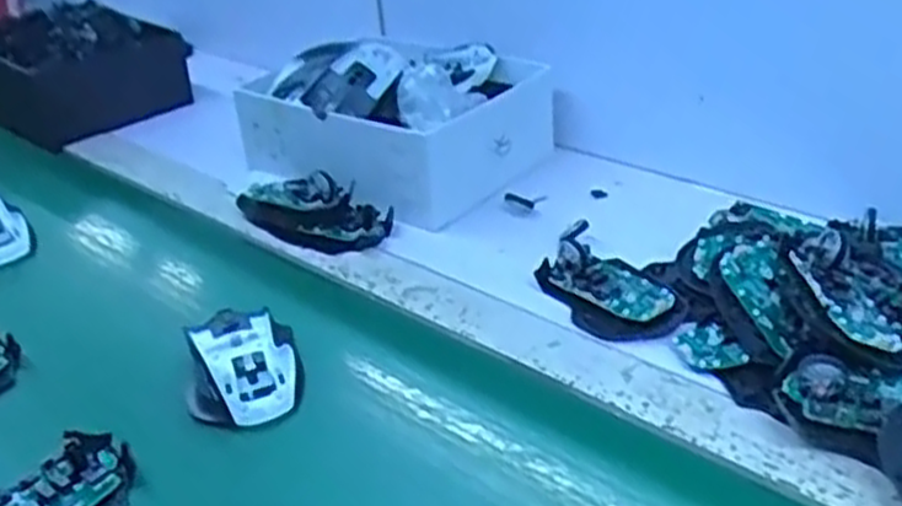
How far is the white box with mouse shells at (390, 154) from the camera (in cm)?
87.5
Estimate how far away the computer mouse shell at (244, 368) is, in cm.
59.9
